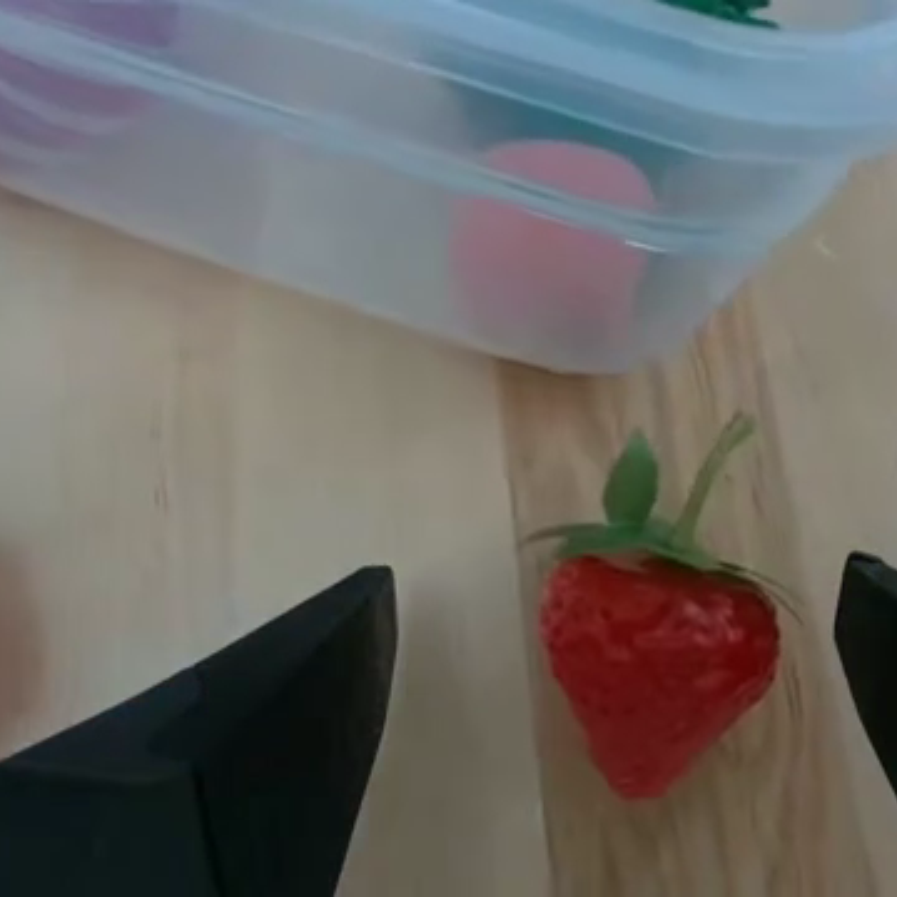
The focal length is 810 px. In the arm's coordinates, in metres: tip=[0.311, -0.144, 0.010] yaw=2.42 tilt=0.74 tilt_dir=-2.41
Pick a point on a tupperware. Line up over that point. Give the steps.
Tupperware: pixel (519, 173)
Spot straight below the gripper: (610, 598)
Gap right in the picture ≈ -0.016 m
Gap up in the picture ≈ 0.026 m
Picture right, in the arm's axes = (cos(yaw), sin(yaw)) = (cos(2.42), sin(2.42)) = (-0.751, 0.661)
Picture up, in the arm's axes = (-sin(yaw), cos(yaw)) = (-0.661, -0.751)
Move = gap right × picture right + gap up × picture up = -0.016 × (-0.751, 0.661) + 0.026 × (-0.661, -0.751) = (-0.005, -0.030) m
Goal = tip + move = (0.311, -0.144) + (-0.005, -0.030) = (0.306, -0.174) m
Distance to move = √((-0.005)² + (-0.030)²) = 0.030 m
Already lined up (within 0.02 m)? 0.030 ≥ 0.02, so no
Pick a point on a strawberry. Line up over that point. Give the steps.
Strawberry: pixel (659, 619)
Spot straight below the gripper: (610, 598)
Gap right in the picture ≈ 0.005 m
Gap up in the picture ≈ -0.005 m
Picture right, in the arm's axes = (cos(yaw), sin(yaw)) = (cos(2.42), sin(2.42)) = (-0.751, 0.661)
Picture up, in the arm's axes = (-sin(yaw), cos(yaw)) = (-0.661, -0.751)
Move = gap right × picture right + gap up × picture up = 0.005 × (-0.751, 0.661) + (-0.005) × (-0.661, -0.751) = (0.000, 0.007) m
Goal = tip + move = (0.311, -0.144) + (0.000, 0.007) = (0.311, -0.137) m
Distance to move = √(0.000² + 0.007²) = 0.007 m
Already lined up (within 0.02 m)? 0.007 < 0.02, so yes
